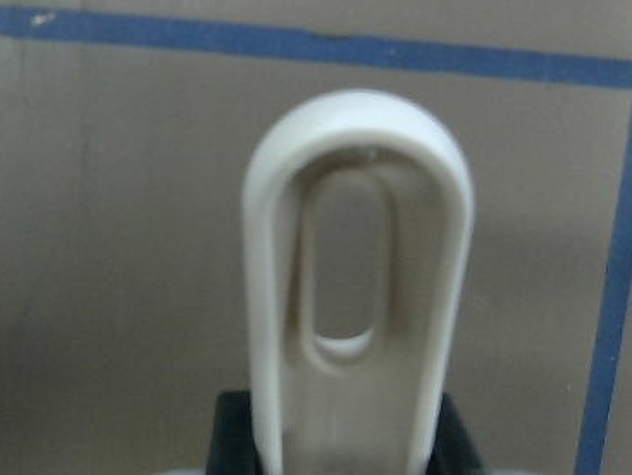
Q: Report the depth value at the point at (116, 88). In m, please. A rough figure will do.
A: approximately 0.26 meters
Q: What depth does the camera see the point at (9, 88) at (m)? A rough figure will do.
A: approximately 0.25 meters
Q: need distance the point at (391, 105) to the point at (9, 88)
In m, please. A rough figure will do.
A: approximately 0.17 meters
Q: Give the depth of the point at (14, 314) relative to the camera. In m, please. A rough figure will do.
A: approximately 0.26 meters
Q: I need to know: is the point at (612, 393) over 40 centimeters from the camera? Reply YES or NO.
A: NO
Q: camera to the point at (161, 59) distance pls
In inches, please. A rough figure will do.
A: approximately 10 inches
